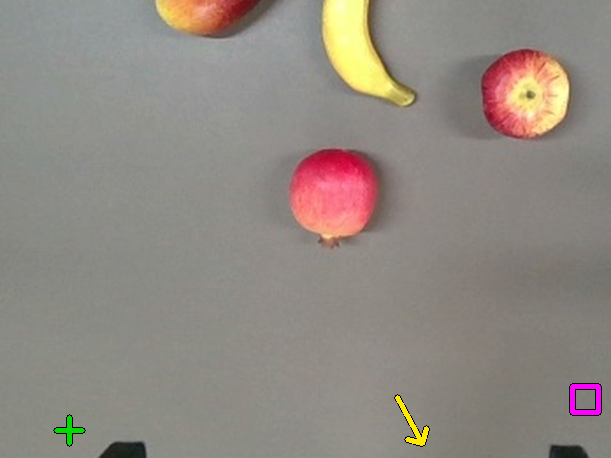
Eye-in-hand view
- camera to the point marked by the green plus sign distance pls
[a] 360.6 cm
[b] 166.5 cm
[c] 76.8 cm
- [c] 76.8 cm
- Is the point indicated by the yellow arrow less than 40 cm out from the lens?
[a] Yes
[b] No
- [b] No
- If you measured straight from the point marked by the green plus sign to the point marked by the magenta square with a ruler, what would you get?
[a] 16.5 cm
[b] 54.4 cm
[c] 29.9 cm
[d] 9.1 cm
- [b] 54.4 cm
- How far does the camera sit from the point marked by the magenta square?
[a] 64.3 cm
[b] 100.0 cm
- [a] 64.3 cm
